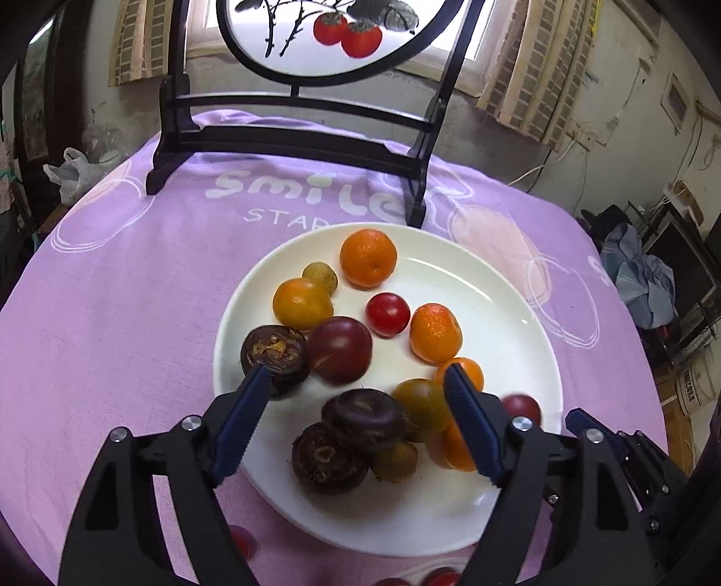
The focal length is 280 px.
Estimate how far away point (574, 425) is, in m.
0.135
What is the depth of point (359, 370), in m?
0.155
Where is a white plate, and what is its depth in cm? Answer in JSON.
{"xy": [434, 513], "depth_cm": 12.4}
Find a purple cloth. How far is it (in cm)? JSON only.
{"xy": [121, 273], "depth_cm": 18.1}
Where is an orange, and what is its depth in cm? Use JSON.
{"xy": [369, 255], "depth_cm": 20.6}
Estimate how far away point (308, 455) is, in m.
0.123
